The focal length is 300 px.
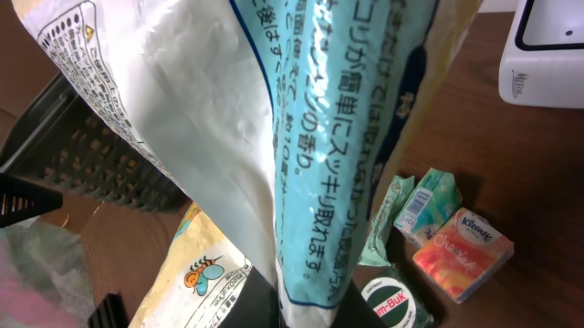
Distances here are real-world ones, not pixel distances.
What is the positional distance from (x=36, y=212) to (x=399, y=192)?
360 mm

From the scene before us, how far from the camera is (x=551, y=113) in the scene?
0.32 meters

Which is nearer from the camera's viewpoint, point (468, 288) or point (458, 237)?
point (468, 288)

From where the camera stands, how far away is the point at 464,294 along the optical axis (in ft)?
0.86

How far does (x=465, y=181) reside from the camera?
33.0 cm

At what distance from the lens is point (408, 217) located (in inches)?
11.49

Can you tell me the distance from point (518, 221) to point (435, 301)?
111mm

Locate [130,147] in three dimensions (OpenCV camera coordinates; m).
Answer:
(-0.264, -0.026, 0.488)

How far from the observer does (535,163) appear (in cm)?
30.1

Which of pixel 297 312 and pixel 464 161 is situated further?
pixel 464 161

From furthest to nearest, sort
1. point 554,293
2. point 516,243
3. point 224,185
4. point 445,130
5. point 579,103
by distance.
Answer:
point 445,130
point 579,103
point 516,243
point 554,293
point 224,185

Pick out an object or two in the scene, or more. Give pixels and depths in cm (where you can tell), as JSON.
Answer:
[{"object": "orange tissue pack", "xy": [461, 255], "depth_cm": 27.1}, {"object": "green round-label pack", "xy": [392, 305], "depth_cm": 28.6}, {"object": "bag", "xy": [273, 137]}, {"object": "scanner", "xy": [547, 41], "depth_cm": 29.2}]

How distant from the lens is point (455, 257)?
0.27 metres

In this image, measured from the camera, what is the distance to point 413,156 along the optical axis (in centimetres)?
38.2

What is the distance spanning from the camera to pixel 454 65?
417 mm

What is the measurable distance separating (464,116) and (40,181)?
59.5cm

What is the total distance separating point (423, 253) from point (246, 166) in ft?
0.87

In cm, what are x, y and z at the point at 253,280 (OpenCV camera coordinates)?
(-0.9, 2.8, 7.1)
